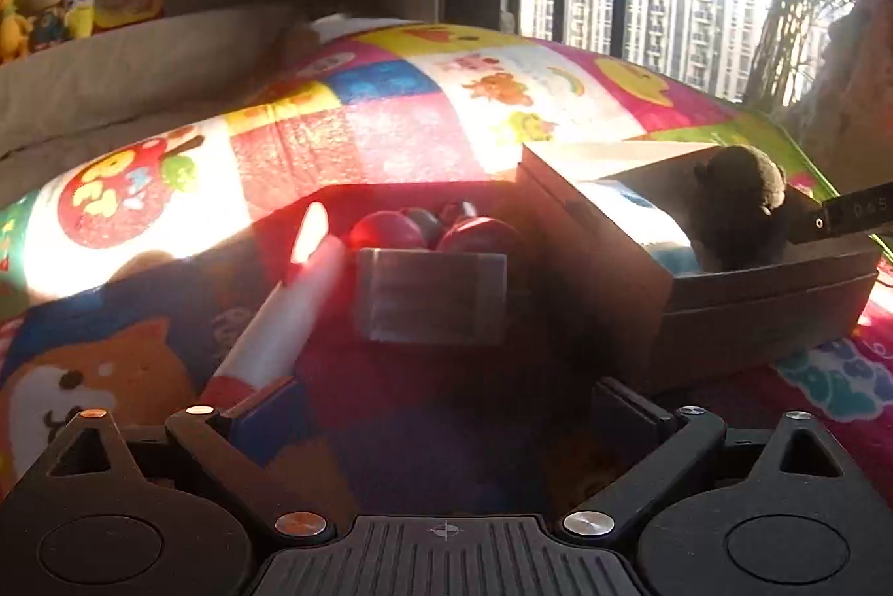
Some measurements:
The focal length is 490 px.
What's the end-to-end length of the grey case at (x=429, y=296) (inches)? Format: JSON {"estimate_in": 3.1}
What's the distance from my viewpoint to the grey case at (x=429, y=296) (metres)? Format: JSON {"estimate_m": 0.247}
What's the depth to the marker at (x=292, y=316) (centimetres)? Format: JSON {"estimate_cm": 23.2}
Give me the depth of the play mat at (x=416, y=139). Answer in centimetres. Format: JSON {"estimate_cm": 40.5}
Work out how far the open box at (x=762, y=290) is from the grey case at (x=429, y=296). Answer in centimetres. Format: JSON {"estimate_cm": 16.8}
